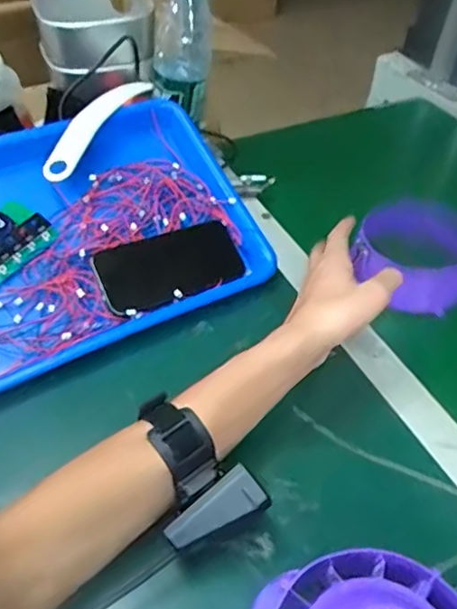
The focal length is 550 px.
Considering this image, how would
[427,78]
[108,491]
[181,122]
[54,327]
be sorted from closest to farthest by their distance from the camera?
[108,491], [54,327], [181,122], [427,78]

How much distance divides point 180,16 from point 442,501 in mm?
534

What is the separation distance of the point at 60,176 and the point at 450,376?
35.97 inches

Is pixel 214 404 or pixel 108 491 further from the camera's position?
pixel 214 404

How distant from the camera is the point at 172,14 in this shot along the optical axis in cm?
59.3

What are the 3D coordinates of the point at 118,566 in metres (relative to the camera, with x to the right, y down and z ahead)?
(-0.075, 0.179, 0.372)

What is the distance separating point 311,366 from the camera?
0.420 metres

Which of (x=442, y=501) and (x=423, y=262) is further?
(x=423, y=262)

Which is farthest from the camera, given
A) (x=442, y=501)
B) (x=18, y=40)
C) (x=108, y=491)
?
(x=18, y=40)

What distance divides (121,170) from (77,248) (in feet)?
0.356

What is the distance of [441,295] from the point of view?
0.557m

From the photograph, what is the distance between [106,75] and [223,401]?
18.61 inches

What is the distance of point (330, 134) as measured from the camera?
0.928 m

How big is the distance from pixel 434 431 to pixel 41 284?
0.374 m

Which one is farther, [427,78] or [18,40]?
[18,40]

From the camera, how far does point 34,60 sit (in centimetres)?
118.2

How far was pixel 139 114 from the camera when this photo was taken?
62.1 centimetres

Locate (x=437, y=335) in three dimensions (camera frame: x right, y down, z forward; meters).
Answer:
(0.430, 0.065, 1.151)

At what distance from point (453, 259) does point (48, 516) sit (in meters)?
0.427

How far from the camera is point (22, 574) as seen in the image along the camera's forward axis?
0.307 metres

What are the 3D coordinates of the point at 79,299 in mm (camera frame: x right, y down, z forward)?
(-141, -4, 518)

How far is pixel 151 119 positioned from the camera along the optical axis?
2.063 feet

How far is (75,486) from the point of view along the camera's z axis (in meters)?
0.338
